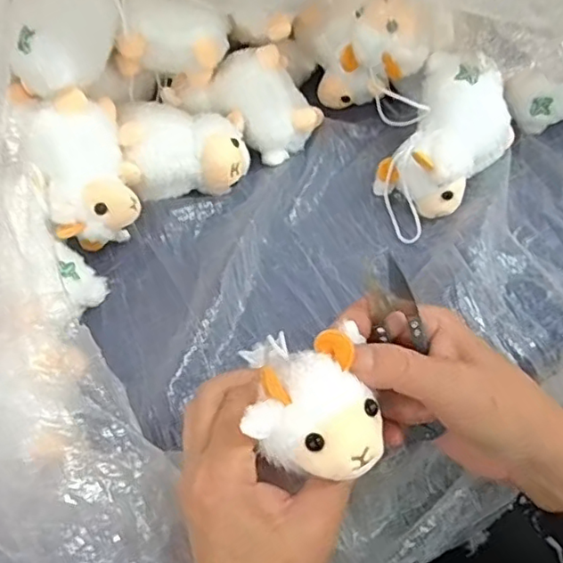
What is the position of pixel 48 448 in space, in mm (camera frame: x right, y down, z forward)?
(-115, 83, 291)

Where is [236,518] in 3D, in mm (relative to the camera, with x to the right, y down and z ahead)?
(-19, 100, 248)

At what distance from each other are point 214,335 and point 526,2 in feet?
0.955

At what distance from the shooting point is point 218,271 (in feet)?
1.305

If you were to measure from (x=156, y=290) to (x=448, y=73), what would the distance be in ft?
0.872

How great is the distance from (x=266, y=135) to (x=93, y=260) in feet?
0.530

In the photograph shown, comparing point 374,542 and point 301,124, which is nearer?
point 374,542

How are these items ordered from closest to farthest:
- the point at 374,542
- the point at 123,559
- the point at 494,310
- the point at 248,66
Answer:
1. the point at 123,559
2. the point at 374,542
3. the point at 494,310
4. the point at 248,66

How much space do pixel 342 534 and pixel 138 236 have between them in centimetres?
24.6

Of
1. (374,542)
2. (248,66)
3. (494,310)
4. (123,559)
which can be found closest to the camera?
(123,559)

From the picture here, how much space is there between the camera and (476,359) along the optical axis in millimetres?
277

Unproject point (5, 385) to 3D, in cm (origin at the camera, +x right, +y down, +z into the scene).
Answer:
(-13.1, 4.9, 27.9)

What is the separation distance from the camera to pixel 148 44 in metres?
0.416

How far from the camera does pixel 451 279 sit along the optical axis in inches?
14.99

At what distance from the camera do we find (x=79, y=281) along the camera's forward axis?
380mm

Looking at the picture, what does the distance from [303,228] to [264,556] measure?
9.74 inches

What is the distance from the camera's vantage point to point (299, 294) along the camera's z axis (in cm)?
41.2

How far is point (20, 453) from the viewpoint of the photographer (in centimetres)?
27.8

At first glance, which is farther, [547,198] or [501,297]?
[547,198]

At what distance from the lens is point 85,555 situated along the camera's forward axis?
0.276m

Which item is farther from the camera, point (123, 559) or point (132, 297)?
point (132, 297)

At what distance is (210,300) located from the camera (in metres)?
0.385

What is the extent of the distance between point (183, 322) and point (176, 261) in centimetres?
6.0
